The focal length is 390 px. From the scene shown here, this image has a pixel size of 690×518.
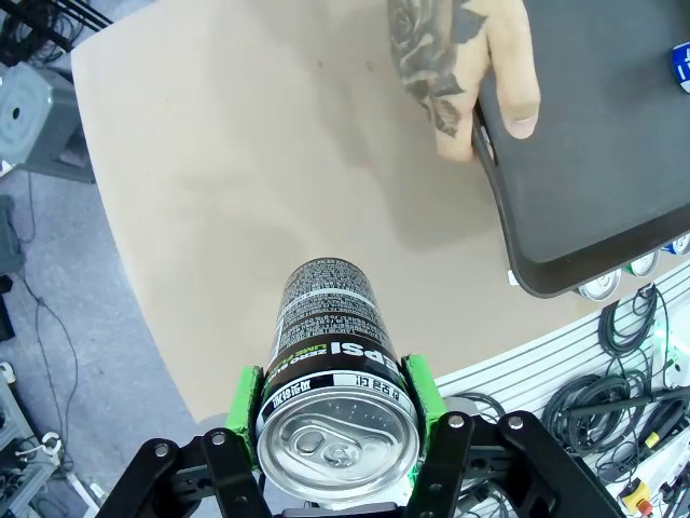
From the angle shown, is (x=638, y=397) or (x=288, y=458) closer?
(x=288, y=458)

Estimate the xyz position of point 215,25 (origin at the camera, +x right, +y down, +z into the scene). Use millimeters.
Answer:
(-156, -288, 396)

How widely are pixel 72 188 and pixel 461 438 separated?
1.614 m

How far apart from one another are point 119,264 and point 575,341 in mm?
1465

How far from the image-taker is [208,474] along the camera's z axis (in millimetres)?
98

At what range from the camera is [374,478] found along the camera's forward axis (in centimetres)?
11.3

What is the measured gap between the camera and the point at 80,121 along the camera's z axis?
0.903m

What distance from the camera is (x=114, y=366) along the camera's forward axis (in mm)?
1406

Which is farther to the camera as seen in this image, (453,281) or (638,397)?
(638,397)

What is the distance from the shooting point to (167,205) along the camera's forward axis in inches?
17.28

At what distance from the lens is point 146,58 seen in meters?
0.398

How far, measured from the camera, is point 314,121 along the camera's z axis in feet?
1.409

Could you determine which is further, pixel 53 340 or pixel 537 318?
pixel 53 340

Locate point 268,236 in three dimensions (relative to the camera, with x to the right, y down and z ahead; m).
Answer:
(-0.088, -0.032, 0.454)

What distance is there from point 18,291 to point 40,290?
15.5cm

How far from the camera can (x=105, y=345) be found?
138.6cm

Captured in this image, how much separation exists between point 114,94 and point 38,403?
1843mm
